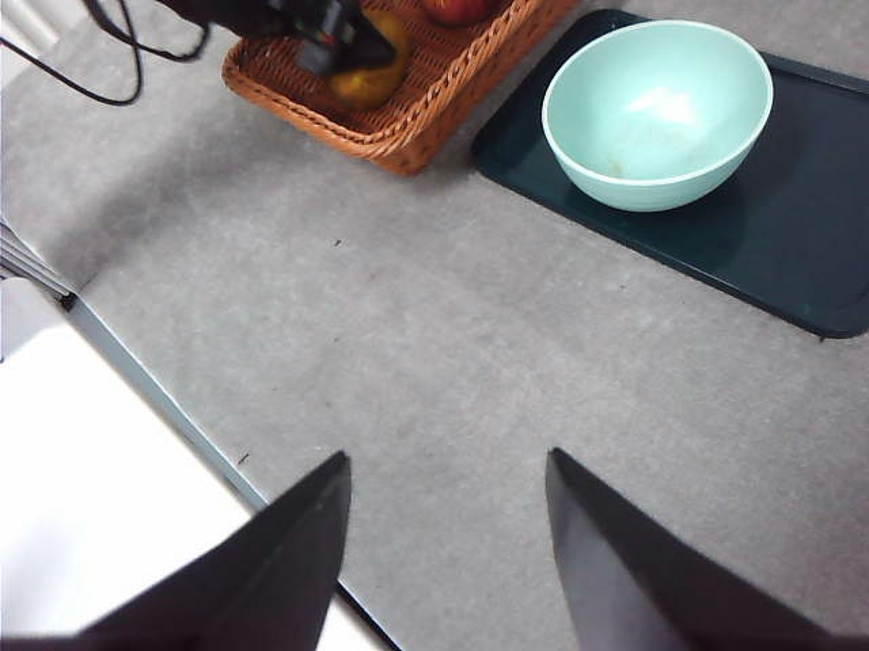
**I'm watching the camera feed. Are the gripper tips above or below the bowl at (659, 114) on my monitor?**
below

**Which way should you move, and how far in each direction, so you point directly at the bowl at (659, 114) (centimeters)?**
13.7 right / 5.5 up

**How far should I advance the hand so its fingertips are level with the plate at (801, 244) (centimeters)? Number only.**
22.6

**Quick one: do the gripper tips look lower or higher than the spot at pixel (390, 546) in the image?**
higher

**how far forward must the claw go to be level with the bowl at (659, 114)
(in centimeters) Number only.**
31.2

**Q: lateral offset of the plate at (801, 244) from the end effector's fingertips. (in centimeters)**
19.5 right

